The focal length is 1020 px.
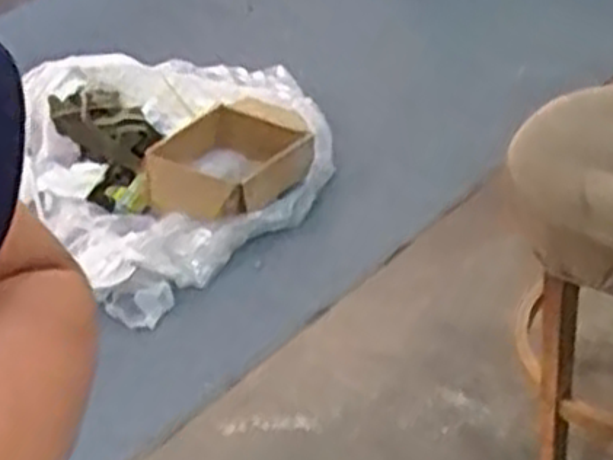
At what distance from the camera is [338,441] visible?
183.5 centimetres

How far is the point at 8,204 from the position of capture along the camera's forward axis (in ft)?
1.161

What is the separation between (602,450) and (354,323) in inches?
22.05

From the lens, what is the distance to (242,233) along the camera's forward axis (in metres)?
2.372

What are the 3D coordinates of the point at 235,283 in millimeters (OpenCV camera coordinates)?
(-162, 121, 2334)

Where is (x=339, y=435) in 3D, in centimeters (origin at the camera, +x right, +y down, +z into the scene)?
(6.1, 37.4, 184.2)

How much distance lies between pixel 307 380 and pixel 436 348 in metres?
0.270

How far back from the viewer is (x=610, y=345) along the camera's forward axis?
200.2 centimetres

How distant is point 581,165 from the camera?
4.590ft

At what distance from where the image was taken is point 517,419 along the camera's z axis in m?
1.783

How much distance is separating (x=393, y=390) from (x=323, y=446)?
16.5 cm

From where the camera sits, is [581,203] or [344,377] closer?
[581,203]

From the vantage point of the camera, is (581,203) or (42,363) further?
(581,203)

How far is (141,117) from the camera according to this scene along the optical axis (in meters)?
2.565

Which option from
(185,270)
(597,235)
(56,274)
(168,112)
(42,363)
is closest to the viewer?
(42,363)

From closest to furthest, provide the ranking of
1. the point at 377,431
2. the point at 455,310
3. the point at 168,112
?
the point at 377,431 < the point at 455,310 < the point at 168,112

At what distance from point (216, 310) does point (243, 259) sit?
0.511 feet

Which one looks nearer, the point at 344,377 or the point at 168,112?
the point at 344,377

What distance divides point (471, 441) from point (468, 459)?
0.127ft

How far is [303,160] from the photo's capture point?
248.9cm

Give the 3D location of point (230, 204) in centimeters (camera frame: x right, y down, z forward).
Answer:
(-17.5, -5.9, 237.5)

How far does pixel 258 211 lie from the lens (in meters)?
2.368

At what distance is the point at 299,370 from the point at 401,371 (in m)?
0.194
